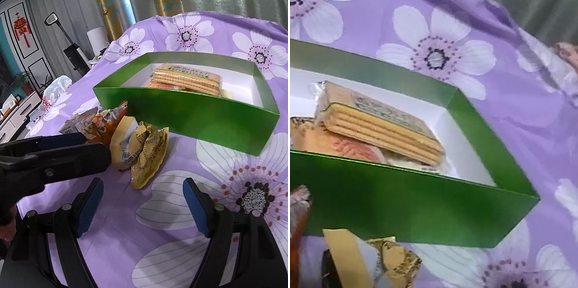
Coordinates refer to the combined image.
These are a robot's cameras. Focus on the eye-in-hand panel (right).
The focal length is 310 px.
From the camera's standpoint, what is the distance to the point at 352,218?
0.190 metres

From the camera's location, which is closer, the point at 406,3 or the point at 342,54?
the point at 342,54

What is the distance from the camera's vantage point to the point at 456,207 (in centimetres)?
21.6

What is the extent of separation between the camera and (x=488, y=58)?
625mm

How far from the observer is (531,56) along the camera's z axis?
0.657 metres

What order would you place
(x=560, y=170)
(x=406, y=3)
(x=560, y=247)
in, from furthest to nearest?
(x=560, y=170), (x=406, y=3), (x=560, y=247)

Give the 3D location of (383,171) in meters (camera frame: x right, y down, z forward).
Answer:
(-0.029, 0.016, 0.173)

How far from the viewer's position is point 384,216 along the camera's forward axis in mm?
198

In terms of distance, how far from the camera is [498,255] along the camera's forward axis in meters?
0.269

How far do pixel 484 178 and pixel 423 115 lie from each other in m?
0.130

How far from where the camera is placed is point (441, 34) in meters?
0.597

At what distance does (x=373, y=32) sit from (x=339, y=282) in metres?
0.502

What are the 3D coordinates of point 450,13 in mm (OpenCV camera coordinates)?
(41, -273, 594)

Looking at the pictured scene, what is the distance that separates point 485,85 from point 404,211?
0.479 m

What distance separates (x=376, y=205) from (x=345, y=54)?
197 mm

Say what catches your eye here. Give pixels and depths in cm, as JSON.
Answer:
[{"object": "orange snack packet", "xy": [328, 140], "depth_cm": 20.1}]

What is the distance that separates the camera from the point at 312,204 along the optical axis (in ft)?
0.558

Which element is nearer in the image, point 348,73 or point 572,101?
point 348,73
